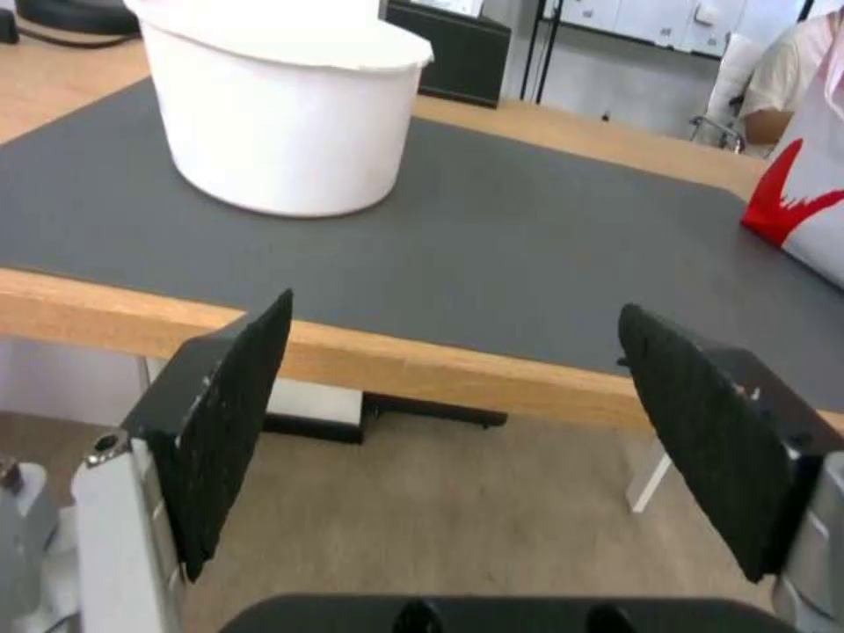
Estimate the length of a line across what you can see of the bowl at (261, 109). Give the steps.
True span ~ 18.1 cm
Edge pixels: (159, 109), (412, 109)
Span in pixels = 412 - 159 = 253 px
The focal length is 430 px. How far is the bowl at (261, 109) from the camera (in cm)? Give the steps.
Distance from the camera = focal length * true span / span in pixels = 430 * 18.1 / 253 = 30.8 cm
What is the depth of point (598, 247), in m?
0.396
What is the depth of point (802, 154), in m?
0.449
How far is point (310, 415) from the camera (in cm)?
116.7
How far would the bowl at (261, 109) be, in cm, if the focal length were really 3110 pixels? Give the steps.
Distance from the camera = focal length * true span / span in pixels = 3110 * 18.1 / 253 = 222.5 cm
